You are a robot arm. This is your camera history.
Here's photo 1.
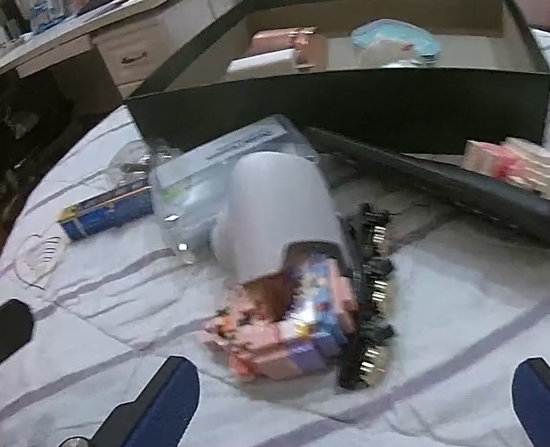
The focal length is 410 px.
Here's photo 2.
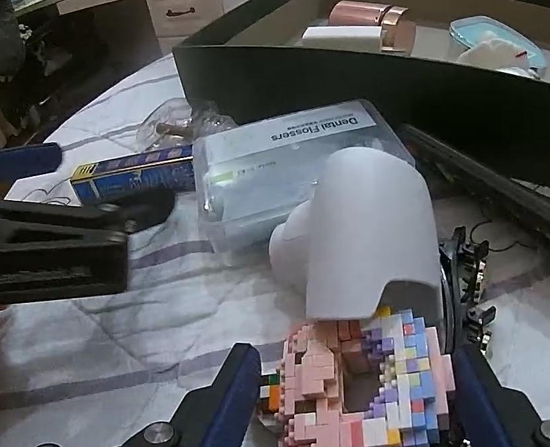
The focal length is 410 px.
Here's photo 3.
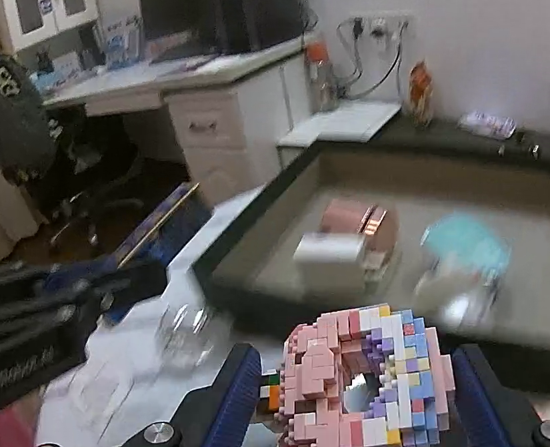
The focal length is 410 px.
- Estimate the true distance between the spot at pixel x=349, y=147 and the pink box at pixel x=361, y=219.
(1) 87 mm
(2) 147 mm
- 2
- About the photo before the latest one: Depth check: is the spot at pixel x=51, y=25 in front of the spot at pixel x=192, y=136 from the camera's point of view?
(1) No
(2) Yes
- 1
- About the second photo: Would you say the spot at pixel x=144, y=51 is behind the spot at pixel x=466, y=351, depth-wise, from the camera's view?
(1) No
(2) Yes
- 2
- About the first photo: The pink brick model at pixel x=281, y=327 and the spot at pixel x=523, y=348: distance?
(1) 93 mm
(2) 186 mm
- 1
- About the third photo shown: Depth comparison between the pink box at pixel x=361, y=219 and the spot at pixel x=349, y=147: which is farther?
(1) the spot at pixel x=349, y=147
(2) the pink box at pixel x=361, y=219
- 1
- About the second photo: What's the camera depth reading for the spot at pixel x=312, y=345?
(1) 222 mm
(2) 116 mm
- 2
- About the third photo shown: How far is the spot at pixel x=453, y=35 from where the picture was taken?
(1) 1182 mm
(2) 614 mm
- 1
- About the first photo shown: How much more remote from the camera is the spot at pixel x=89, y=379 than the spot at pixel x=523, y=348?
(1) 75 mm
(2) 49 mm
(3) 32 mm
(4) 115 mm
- 2
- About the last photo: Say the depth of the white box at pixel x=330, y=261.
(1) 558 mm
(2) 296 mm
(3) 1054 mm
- 2
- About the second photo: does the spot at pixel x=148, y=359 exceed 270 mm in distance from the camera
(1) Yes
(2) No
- 2
